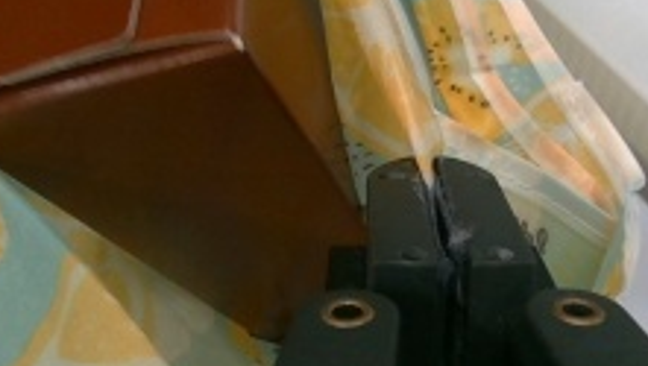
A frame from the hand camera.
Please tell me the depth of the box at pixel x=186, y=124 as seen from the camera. 108 mm
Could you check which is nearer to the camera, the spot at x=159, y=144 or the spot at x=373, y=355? the spot at x=373, y=355
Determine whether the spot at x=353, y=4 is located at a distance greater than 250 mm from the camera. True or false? false
